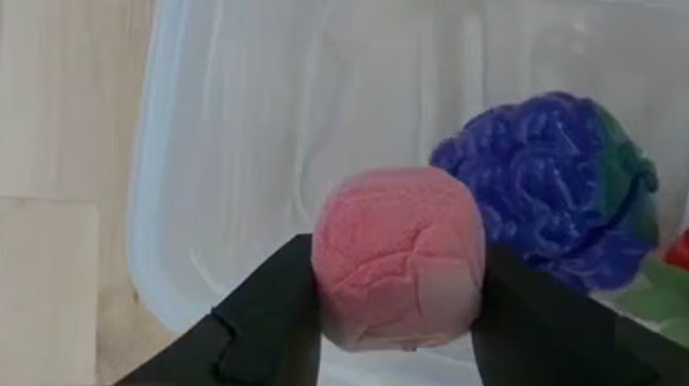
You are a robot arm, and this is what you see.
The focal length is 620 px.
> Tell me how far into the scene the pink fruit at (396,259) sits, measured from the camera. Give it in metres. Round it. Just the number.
0.09
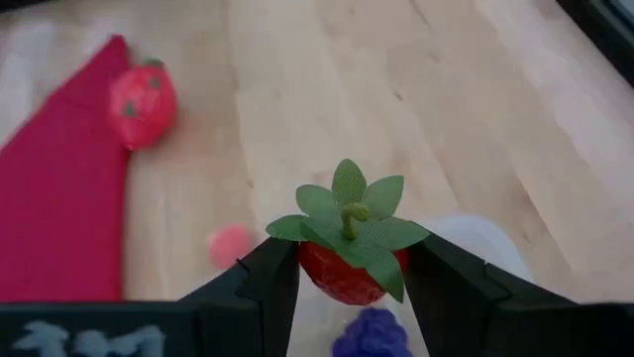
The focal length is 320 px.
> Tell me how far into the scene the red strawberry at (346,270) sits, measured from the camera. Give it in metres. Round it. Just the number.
0.08
